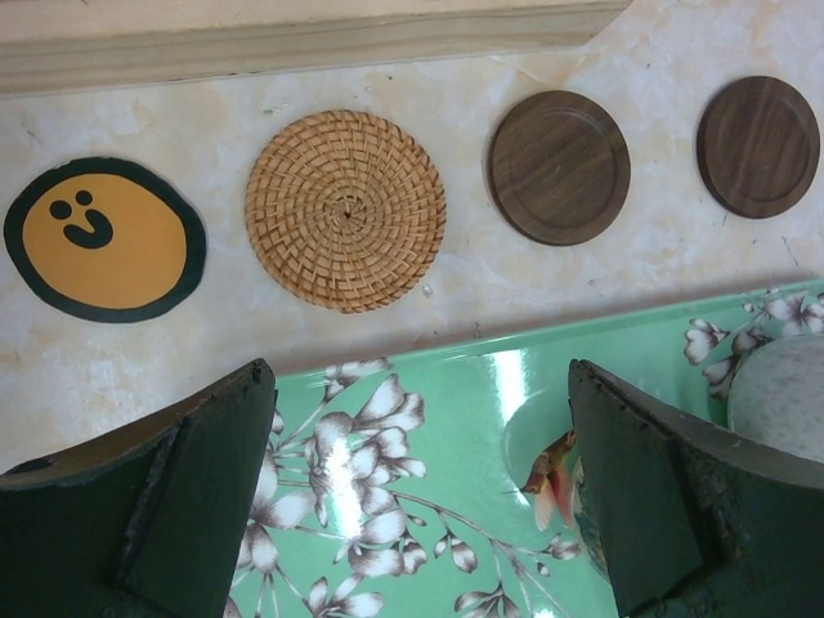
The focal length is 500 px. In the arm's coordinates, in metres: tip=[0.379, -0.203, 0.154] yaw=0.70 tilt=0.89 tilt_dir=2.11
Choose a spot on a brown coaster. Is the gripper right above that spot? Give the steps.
Brown coaster: pixel (559, 157)
Going straight down, the gripper lands at: (376, 346)
Error right in the image ≈ 0.106 m
Error up in the image ≈ 0.109 m
Image right, in the arm's axes = (cos(yaw), sin(yaw)) = (cos(0.70), sin(0.70)) = (0.765, 0.644)
Image up, in the arm's axes = (-sin(yaw), cos(yaw)) = (-0.644, 0.765)
Move = error right × image right + error up × image up = 0.106 × (0.765, 0.644) + 0.109 × (-0.644, 0.765) = (0.011, 0.152) m
Target = tip + move = (0.379, -0.203) + (0.011, 0.152) = (0.390, -0.051) m
Distance to move = √(0.011² + 0.152²) = 0.152 m
Lined up (within 0.02 m)? 0.152 ≥ 0.02, so no
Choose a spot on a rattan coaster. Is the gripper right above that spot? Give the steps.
Rattan coaster: pixel (348, 205)
Going straight down, the gripper lands at: (376, 346)
Error right in the image ≈ -0.016 m
Error up in the image ≈ 0.076 m
Image right, in the arm's axes = (cos(yaw), sin(yaw)) = (cos(0.70), sin(0.70)) = (0.765, 0.644)
Image up, in the arm's axes = (-sin(yaw), cos(yaw)) = (-0.644, 0.765)
Move = error right × image right + error up × image up = -0.016 × (0.765, 0.644) + 0.076 × (-0.644, 0.765) = (-0.061, 0.048) m
Target = tip + move = (0.379, -0.203) + (-0.061, 0.048) = (0.318, -0.155) m
Distance to move = √((-0.061)² + 0.048²) = 0.078 m
Lined up (within 0.02 m)? 0.078 ≥ 0.02, so no
